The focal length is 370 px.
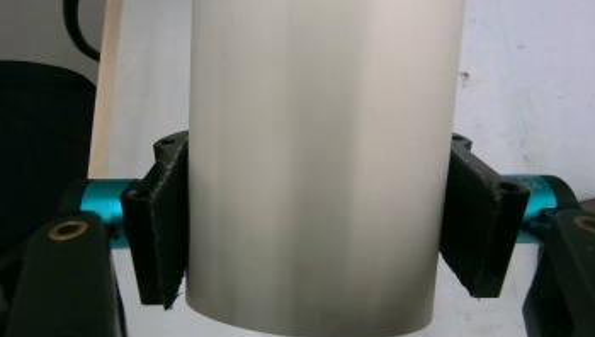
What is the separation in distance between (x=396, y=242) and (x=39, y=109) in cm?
44.8

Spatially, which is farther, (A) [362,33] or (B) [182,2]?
(B) [182,2]

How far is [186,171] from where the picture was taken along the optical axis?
91 millimetres

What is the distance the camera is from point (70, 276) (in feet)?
0.184

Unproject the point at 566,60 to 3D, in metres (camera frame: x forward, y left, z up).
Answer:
(0.305, -0.214, 0.086)

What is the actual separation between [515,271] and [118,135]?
0.281m

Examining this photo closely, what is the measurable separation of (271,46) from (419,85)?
31mm

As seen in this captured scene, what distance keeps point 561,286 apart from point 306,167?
48 millimetres

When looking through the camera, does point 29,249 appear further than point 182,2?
No

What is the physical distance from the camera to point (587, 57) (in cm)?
30.7

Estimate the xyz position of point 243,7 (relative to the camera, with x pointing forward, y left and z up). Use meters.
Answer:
(0.071, 0.010, 0.031)

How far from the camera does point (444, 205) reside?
0.297 ft

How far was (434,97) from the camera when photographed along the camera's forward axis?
7.9 centimetres

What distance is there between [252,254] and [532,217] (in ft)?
0.191

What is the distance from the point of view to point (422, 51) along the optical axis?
75 millimetres

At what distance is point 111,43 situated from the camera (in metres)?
0.263

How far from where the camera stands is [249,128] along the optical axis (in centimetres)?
7.3

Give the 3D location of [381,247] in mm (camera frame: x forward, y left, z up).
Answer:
(75, -17, -16)

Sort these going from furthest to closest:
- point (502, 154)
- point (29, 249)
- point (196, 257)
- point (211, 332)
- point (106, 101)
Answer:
1. point (502, 154)
2. point (106, 101)
3. point (211, 332)
4. point (196, 257)
5. point (29, 249)

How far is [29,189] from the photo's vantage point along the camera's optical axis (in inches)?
14.59

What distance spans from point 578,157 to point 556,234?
10.44 inches

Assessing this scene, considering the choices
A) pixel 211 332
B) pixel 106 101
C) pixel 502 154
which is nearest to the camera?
pixel 211 332

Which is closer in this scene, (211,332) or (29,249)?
(29,249)
